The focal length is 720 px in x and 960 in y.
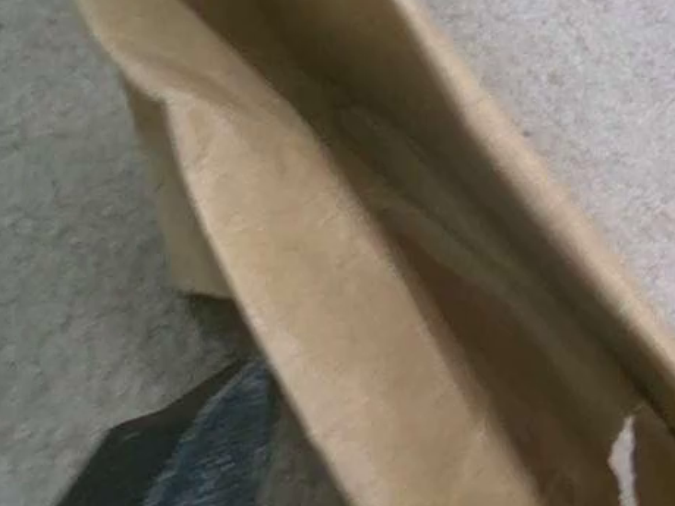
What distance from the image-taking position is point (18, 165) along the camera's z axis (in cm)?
20.0

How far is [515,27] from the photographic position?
0.32 metres

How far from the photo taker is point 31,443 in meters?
0.16

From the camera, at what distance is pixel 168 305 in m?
0.19

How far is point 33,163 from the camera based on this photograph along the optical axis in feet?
0.66

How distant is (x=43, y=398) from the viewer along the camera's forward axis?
0.17 m

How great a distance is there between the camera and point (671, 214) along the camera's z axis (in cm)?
28.6

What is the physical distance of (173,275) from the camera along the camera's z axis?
18.9 cm

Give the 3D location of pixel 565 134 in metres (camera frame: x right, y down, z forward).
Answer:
(0.095, -0.038, 0.290)

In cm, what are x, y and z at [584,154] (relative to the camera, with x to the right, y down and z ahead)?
(10.2, -3.1, 28.8)

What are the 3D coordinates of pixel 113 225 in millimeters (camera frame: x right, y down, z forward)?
(-55, -5, 196)

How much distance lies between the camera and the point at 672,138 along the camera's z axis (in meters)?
0.32
